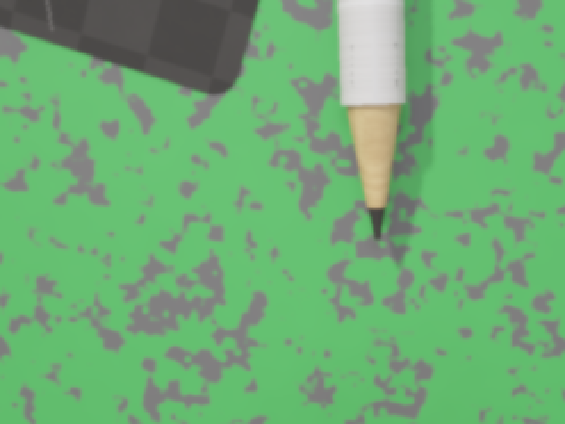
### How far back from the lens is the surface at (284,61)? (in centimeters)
Approx. 23.1 cm.

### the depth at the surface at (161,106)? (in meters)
Approx. 0.235 m.

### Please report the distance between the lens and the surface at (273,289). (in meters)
Approx. 0.241 m.

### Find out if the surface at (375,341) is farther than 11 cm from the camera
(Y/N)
Y.

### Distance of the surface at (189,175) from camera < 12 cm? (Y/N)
N.

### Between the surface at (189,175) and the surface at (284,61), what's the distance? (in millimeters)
Approx. 45 mm.

